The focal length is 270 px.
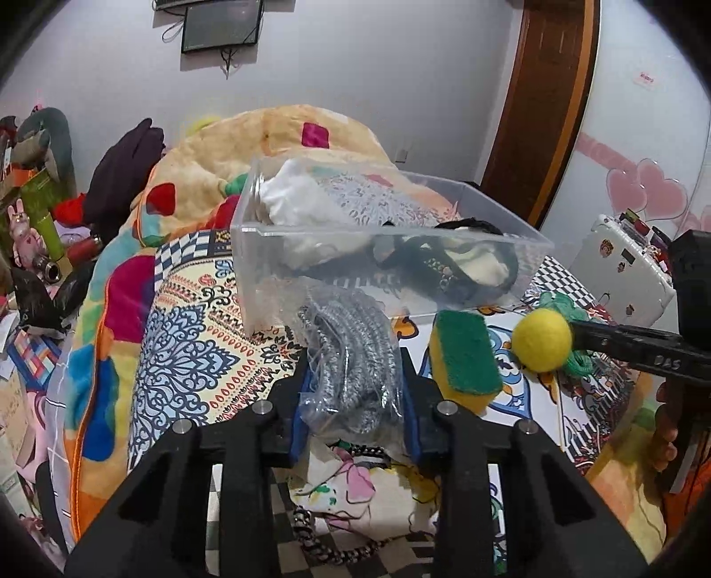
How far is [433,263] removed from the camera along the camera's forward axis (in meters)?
0.172

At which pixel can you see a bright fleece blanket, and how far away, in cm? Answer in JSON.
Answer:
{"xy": [200, 178], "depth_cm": 54.2}

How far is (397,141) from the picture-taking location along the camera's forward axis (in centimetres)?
168.7

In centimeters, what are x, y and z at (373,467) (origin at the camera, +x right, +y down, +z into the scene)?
(0.7, 7.1, 9.0)

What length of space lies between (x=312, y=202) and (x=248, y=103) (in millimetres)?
1440

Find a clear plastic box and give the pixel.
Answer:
(267, 267)

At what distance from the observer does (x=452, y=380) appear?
0.128 m

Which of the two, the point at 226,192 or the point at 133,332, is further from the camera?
the point at 226,192

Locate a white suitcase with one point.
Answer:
(622, 267)

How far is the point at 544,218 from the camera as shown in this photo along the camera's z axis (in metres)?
1.133

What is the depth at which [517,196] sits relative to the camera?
178.5 cm

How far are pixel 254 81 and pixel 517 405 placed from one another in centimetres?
162.8

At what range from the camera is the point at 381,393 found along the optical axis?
9.2 centimetres

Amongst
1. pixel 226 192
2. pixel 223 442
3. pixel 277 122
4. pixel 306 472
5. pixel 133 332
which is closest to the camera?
pixel 223 442

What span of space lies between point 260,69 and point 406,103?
952mm

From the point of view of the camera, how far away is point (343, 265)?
0.504 ft

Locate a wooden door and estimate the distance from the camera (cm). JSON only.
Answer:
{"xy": [547, 102], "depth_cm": 125.0}

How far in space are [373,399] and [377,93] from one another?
1788mm

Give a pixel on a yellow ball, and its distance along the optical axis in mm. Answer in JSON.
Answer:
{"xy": [542, 340], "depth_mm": 154}

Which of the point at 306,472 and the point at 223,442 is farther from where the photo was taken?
the point at 306,472

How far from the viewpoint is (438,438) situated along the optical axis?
67mm

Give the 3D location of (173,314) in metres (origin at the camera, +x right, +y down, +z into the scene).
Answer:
(-0.131, 0.020, 0.165)
